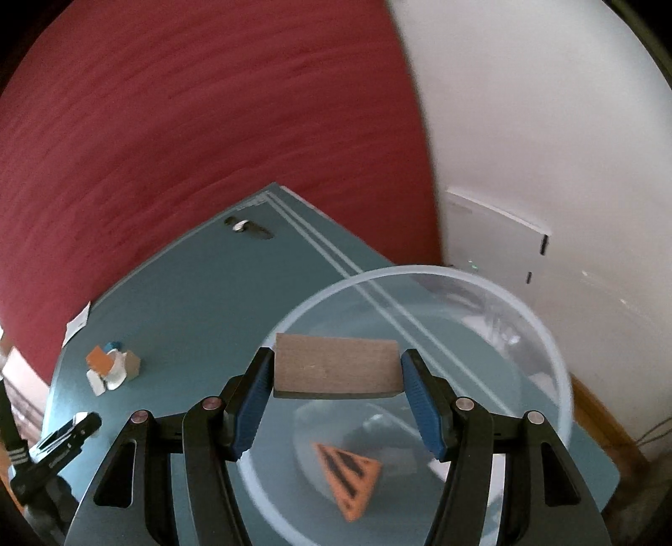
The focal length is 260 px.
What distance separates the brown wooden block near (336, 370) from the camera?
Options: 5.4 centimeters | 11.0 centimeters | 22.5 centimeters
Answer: 11.0 centimeters
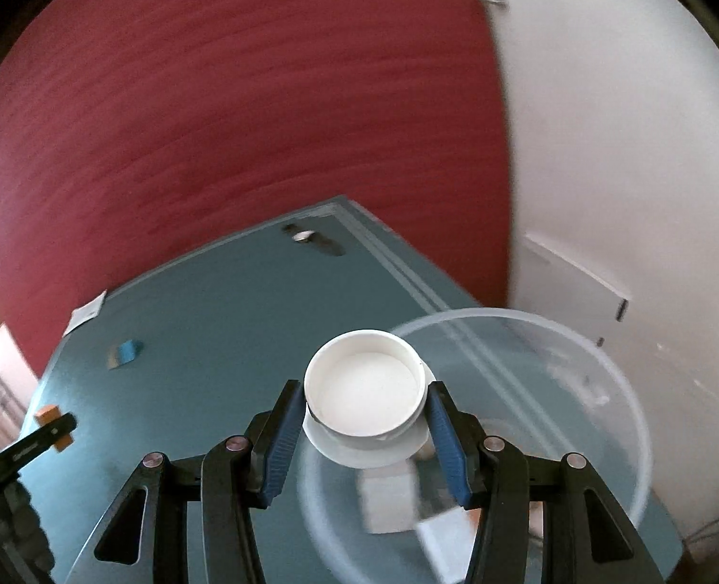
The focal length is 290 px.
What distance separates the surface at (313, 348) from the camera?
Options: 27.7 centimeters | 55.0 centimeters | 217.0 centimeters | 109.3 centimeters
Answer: 27.7 centimeters
